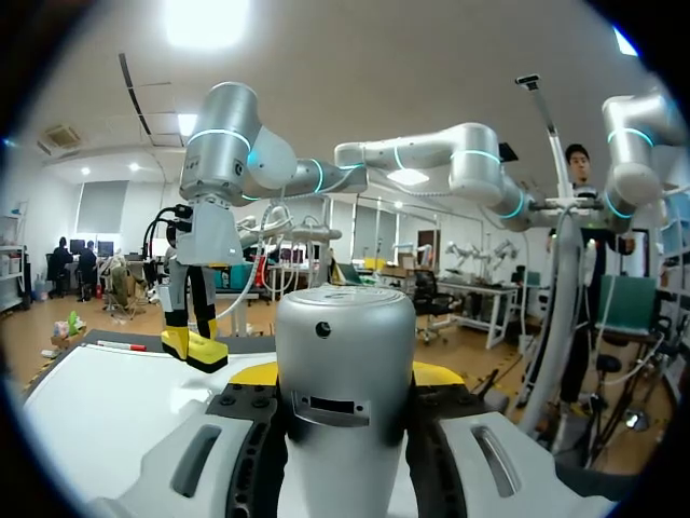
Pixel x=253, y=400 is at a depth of 7 cm.
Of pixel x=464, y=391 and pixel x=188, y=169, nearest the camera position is pixel x=464, y=391.
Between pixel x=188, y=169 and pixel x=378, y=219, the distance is 490 cm.
